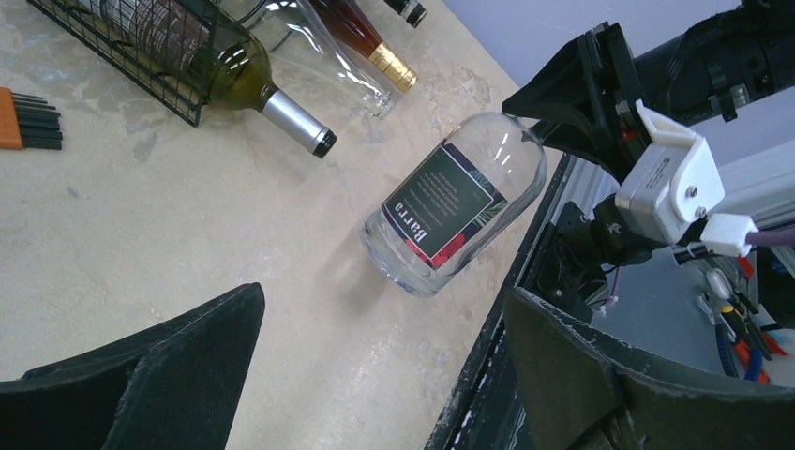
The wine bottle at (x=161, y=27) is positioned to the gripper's left.
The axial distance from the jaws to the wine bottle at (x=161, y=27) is 0.254 m.
